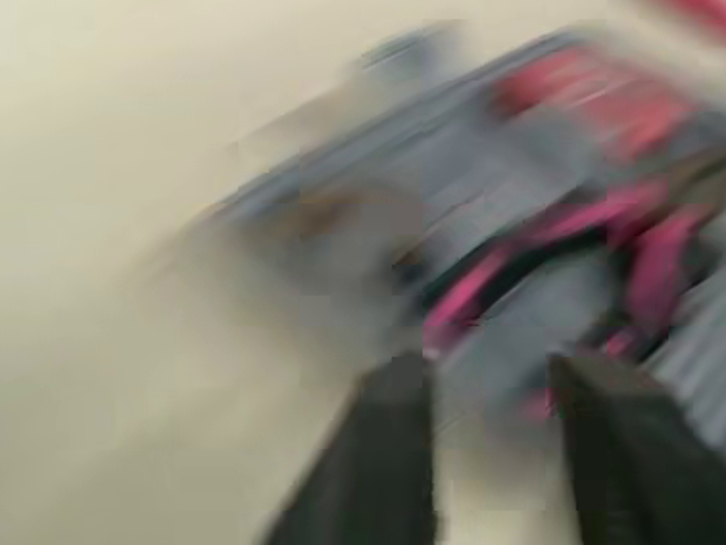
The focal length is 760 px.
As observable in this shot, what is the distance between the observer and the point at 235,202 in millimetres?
243

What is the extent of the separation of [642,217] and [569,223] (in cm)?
2.5

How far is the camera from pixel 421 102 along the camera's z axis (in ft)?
0.962

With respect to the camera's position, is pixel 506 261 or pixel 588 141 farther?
pixel 588 141

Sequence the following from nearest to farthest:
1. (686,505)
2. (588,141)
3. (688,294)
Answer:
(686,505) → (688,294) → (588,141)

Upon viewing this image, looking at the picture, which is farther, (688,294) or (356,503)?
(688,294)

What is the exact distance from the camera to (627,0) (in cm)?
43.3

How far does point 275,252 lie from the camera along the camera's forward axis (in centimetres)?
22.5

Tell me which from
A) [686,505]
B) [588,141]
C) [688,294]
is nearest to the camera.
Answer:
[686,505]

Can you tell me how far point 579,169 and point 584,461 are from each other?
0.665ft

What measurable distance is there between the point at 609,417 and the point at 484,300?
0.131 meters

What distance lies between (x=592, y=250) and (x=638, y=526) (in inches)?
6.75

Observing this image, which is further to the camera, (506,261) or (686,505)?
(506,261)

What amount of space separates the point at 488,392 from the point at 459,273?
0.041m

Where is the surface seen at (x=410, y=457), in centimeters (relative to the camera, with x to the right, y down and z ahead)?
(0.5, 1.8, 7.2)

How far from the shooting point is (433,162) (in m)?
0.260

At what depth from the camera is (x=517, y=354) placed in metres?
0.194

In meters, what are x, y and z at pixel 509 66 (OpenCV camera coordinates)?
(0.061, -0.085, 0.310)

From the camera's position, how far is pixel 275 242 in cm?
22.7

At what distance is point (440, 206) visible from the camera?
9.67 inches

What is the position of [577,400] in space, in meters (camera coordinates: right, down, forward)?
(0.025, 0.015, 0.086)

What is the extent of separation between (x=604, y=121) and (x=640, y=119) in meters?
0.016

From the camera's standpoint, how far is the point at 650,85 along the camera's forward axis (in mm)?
301
